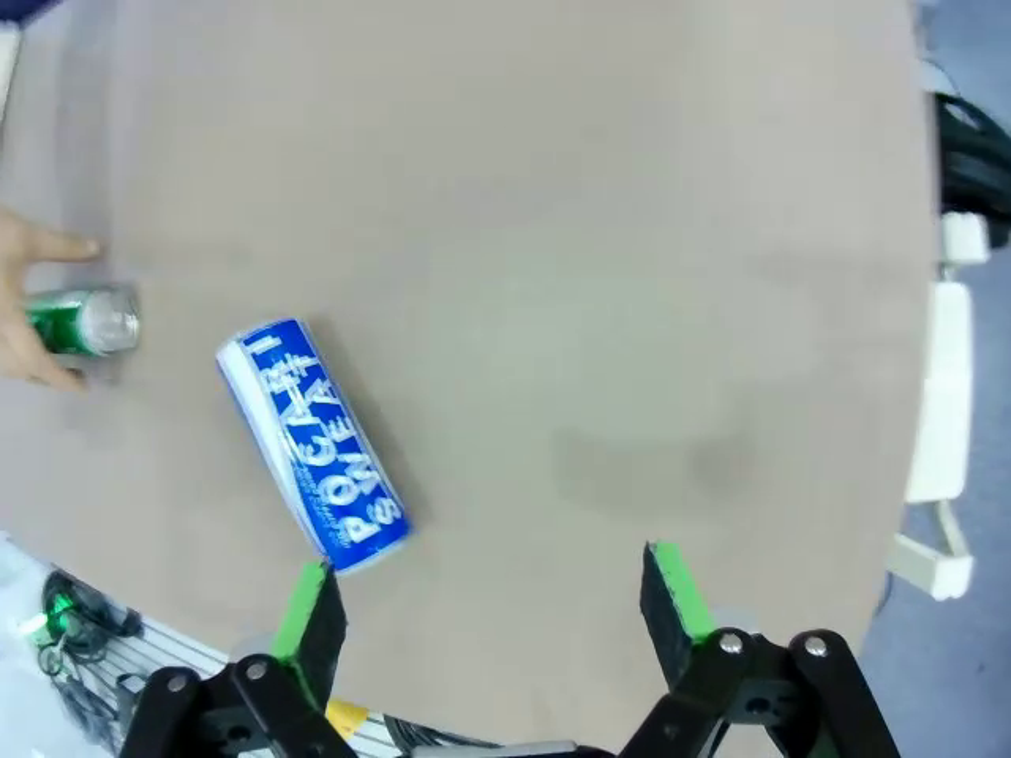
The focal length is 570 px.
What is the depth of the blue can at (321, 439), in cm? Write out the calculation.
Physical size ≈ 5.1 cm
Edges: (270, 467), (357, 420)
Size in pixels = sqrt((357 - 270)^2 + (467 - 420)^2) = 99 px
Distance = focal length * physical size / size in pixels = 570 * 5.1 / 99 = 29.4 cm
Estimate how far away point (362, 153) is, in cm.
29.0
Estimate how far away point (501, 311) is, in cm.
28.3
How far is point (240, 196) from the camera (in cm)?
31.4
